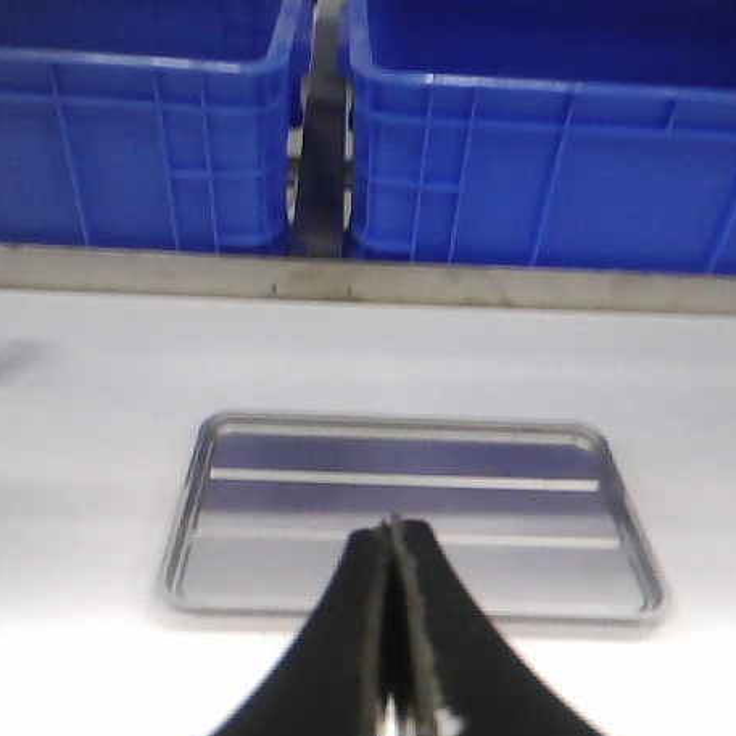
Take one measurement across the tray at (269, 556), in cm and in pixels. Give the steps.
Physical span ≈ 23.9 cm
Edge pixels: (176, 511), (640, 525)
Apparent span = √((640 - 176)² + (525 - 511)²) = 464 px
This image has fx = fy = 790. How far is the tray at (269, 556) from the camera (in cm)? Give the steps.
Depth = focal length × physical span / apparent span = 790 × 23.9 / 464 = 40.7 cm
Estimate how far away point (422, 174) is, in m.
0.549
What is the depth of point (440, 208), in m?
0.571
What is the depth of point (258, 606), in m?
0.361
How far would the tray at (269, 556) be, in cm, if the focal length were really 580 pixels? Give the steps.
Depth = focal length × physical span / apparent span = 580 × 23.9 / 464 = 29.9 cm
